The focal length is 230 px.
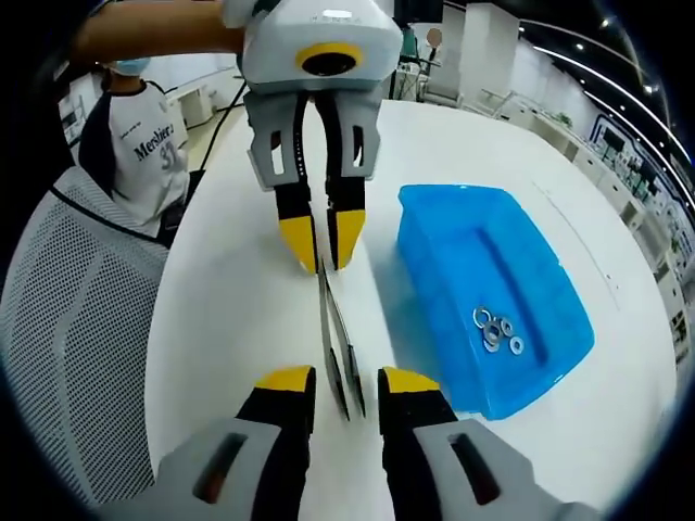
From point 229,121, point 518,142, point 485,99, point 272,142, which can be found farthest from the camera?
point 229,121

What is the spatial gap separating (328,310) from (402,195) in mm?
101

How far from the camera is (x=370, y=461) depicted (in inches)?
3.94

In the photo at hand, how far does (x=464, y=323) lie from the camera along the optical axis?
10.8 centimetres

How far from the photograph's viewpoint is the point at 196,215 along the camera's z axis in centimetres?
22.3

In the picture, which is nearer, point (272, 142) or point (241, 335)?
point (272, 142)

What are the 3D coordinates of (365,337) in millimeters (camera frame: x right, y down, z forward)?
(10, 49, 152)

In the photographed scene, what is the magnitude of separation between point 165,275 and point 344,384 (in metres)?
0.193

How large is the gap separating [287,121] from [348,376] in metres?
0.162

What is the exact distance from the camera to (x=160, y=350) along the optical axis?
0.129 meters

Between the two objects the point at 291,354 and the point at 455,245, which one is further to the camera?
the point at 455,245

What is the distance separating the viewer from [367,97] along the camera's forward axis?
0.378ft

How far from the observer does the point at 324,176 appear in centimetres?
26.7

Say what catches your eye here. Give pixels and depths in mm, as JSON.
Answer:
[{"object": "container", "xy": [456, 232], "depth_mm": 208}, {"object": "tweezers", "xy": [326, 327], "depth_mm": 155}]

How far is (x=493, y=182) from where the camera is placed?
0.950 ft

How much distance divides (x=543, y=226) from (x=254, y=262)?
14.39 inches

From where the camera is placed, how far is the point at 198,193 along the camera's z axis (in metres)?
0.249

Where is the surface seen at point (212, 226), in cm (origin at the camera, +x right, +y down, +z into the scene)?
(-14.7, -4.2, 21.2)
